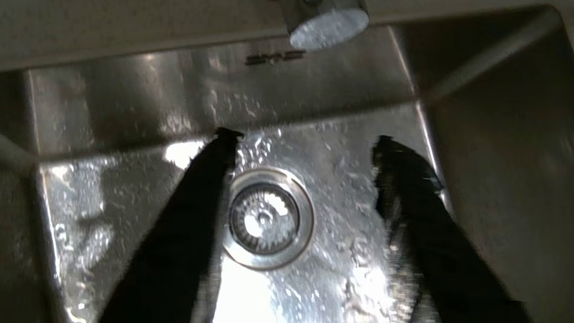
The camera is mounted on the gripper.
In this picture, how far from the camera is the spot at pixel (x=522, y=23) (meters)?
0.398 m
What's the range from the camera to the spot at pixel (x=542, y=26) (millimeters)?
391 mm
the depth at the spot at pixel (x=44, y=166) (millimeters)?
437 mm
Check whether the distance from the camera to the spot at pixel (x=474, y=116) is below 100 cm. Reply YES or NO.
YES
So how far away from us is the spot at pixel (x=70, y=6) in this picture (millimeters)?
275 mm
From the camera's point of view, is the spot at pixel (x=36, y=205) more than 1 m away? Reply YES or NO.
NO
